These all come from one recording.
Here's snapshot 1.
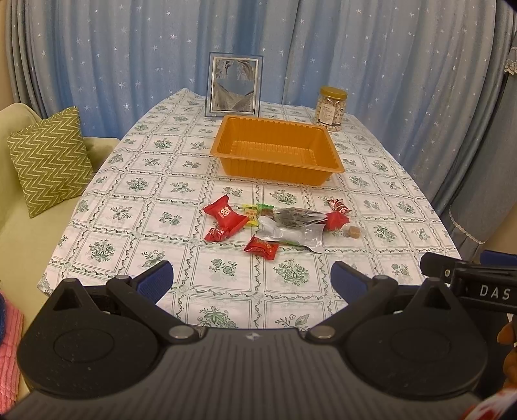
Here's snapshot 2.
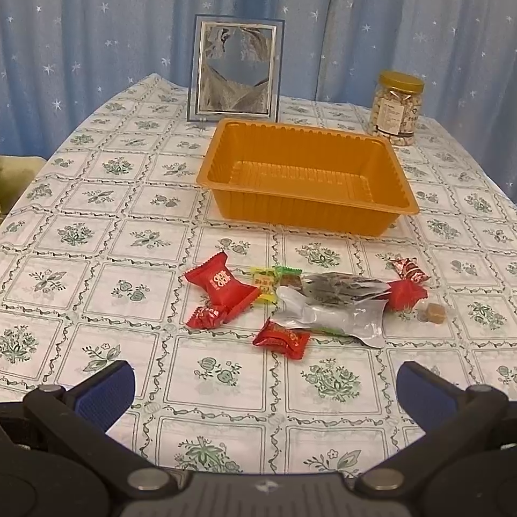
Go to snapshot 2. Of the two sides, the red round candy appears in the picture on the right.
